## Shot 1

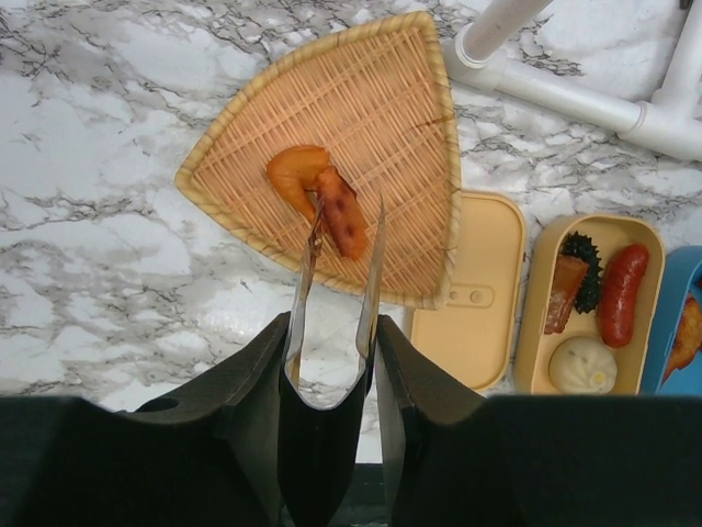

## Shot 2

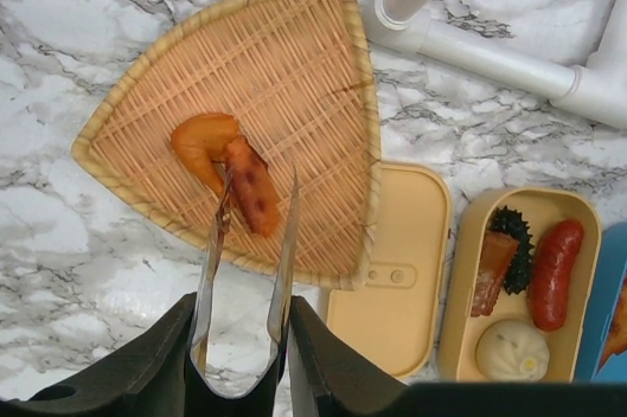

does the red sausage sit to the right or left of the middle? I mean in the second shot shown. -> right
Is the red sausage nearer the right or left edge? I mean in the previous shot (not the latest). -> right
